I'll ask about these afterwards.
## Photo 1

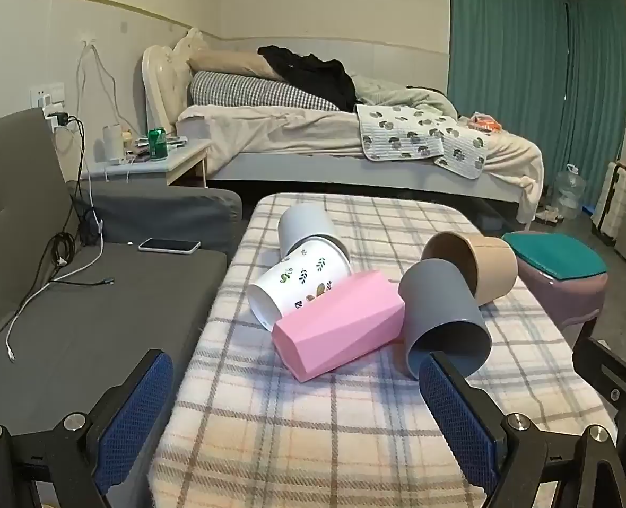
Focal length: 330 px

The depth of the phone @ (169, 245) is 0.810 metres.
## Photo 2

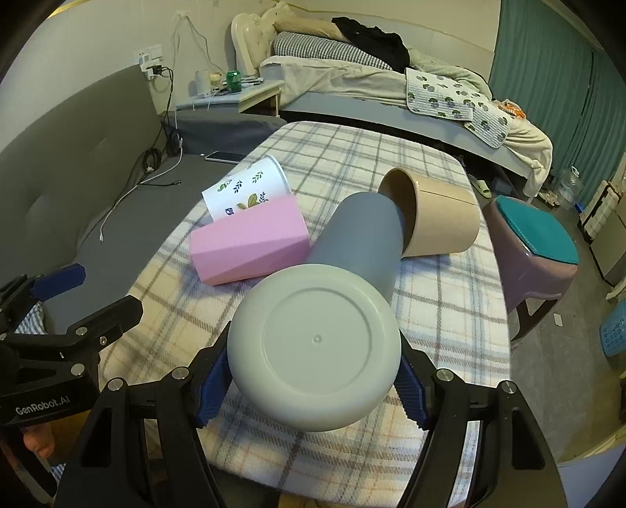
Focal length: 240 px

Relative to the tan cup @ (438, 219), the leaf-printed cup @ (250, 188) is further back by 0.032 metres.
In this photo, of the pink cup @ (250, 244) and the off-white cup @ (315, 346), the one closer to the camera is the off-white cup.
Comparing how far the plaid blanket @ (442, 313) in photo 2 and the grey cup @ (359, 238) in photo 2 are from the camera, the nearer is the grey cup.
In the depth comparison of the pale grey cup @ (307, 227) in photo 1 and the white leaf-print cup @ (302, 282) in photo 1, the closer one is the white leaf-print cup.
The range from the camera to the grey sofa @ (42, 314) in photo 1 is 0.528 metres.
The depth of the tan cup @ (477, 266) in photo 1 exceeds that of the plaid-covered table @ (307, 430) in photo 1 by 0.073 metres.
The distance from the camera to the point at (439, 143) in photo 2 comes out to 1.326 metres.
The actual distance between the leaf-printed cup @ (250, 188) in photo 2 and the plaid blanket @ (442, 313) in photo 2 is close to 0.217 metres.
